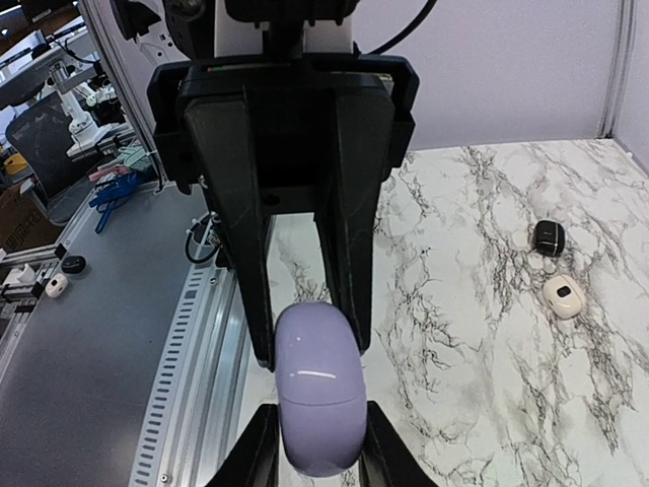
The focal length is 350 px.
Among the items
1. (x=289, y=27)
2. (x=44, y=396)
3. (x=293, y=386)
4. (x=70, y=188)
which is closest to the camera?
(x=293, y=386)

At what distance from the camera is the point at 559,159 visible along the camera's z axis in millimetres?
521

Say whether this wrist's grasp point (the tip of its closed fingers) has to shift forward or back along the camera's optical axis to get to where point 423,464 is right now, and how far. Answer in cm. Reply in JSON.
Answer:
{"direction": "forward", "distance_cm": 17.2}

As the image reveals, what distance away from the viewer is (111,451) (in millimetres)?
320

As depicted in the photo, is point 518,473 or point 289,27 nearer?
point 289,27

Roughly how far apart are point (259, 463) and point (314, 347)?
0.100 feet

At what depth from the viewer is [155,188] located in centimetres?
72.6

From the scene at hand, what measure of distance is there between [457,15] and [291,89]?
0.573 metres

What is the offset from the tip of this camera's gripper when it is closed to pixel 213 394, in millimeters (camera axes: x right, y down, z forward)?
(-117, 121, 266)

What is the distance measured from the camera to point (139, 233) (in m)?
0.617

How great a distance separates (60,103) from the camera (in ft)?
5.449

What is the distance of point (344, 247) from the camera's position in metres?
0.095

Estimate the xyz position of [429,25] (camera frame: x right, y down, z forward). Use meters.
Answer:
(0.197, -0.374, 0.507)

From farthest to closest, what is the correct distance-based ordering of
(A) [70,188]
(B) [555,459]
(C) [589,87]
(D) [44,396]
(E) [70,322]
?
(A) [70,188]
(C) [589,87]
(E) [70,322]
(D) [44,396]
(B) [555,459]

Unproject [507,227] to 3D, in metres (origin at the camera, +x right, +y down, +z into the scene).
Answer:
(0.269, -0.019, 0.441)

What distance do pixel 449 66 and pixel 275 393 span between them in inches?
23.66

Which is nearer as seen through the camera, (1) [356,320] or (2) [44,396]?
(1) [356,320]

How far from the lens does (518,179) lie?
50.5cm

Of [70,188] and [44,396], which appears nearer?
[44,396]

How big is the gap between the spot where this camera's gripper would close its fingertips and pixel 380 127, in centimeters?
8.9

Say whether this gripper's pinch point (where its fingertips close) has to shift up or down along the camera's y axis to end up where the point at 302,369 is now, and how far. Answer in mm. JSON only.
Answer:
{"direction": "up", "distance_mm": 23}

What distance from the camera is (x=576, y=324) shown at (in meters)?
0.316

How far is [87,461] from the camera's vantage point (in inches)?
12.28

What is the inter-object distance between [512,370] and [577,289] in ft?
0.411

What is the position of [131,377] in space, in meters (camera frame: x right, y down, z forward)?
(-0.244, 0.180, 0.394)

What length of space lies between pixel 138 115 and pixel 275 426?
0.732m

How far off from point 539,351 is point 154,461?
0.440m
